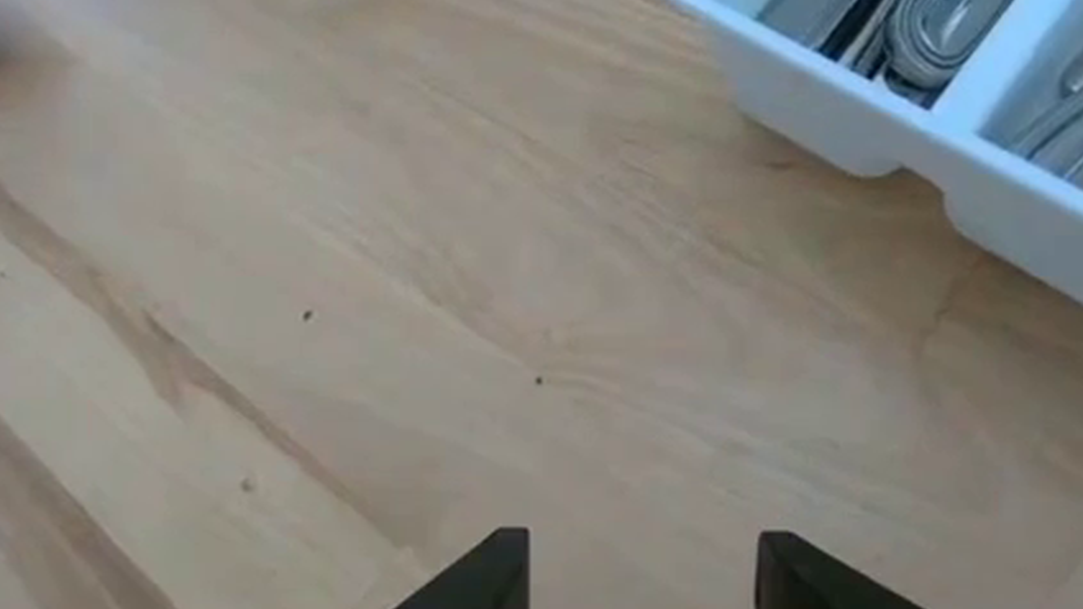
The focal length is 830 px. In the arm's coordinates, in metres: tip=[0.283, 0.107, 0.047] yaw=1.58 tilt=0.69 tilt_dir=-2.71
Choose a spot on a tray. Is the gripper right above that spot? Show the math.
Tray: at (1076, 126)
Spot straight below the gripper: (717, 582)
Error right in the image: about 0.073 m
Error up in the image: about 0.083 m
Image right, in the arm's axes = (cos(yaw), sin(yaw)) = (cos(1.58), sin(1.58)) = (-0.009, 1.000)
Image up, in the arm's axes = (-sin(yaw), cos(yaw)) = (-1.000, -0.009)
Move = error right * image right + error up * image up = 0.073 * (-0.009, 1.000) + 0.083 * (-1.000, -0.009) = (-0.084, 0.072) m
Goal = tip + move = (0.283, 0.107) + (-0.084, 0.072) = (0.199, 0.179) m
Distance to move = sqrt((-0.084)^2 + 0.072^2) = 0.111 m
Lined up (within 0.02 m)? 0.111 >= 0.02, so no
